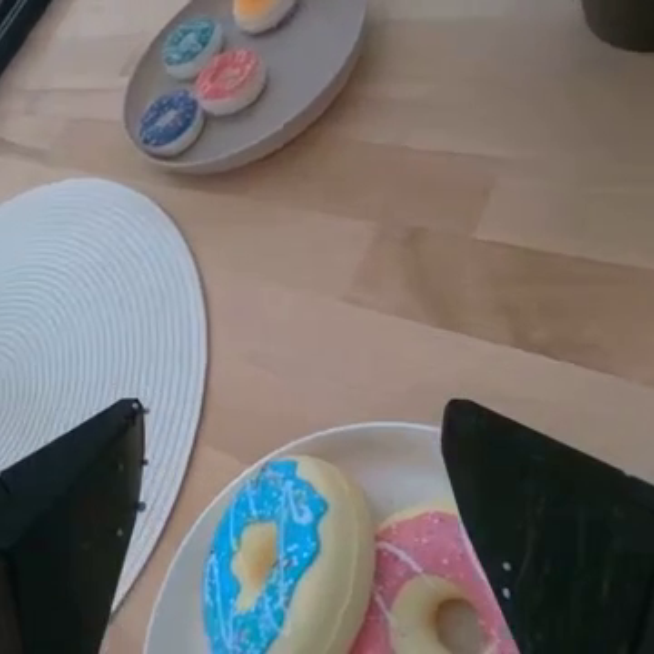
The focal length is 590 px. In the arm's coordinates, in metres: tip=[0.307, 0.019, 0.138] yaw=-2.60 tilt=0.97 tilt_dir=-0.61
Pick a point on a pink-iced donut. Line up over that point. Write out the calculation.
Pink-iced donut: at (440, 600)
Spot straight below the gripper: (482, 537)
Error right in the picture ~ -0.013 m
Error up in the picture ~ -0.022 m
Picture right, in the arm's axes = (cos(yaw), sin(yaw)) = (cos(-2.60), sin(-2.60)) = (-0.857, -0.516)
Picture up, in the arm's axes = (-sin(yaw), cos(yaw)) = (0.516, -0.857)
Move = error right * picture right + error up * picture up = -0.013 * (-0.857, -0.516) + (-0.022) * (0.516, -0.857) = (0.000, 0.026) m
Target = tip + move = (0.307, 0.019) + (0.000, 0.026) = (0.307, 0.045) m
Length of the move = sqrt(0.000**2 + 0.026**2) = 0.026 m
Lined up already (within 0.02 m)? 0.026 >= 0.02, so no
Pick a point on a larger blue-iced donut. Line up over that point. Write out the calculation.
Larger blue-iced donut: at (269, 535)
Spot straight below the gripper: (482, 537)
Error right in the picture ~ -0.067 m
Error up in the picture ~ -0.001 m
Picture right, in the arm's axes = (cos(yaw), sin(yaw)) = (cos(-2.60), sin(-2.60)) = (-0.857, -0.516)
Picture up, in the arm's axes = (-sin(yaw), cos(yaw)) = (0.516, -0.857)
Move = error right * picture right + error up * picture up = -0.067 * (-0.857, -0.516) + (-0.001) * (0.516, -0.857) = (0.057, 0.035) m
Target = tip + move = (0.307, 0.019) + (0.057, 0.035) = (0.364, 0.054) m
Length of the move = sqrt(0.057**2 + 0.035**2) = 0.067 m
Lined up already (within 0.02 m)? 0.067 >= 0.02, so no
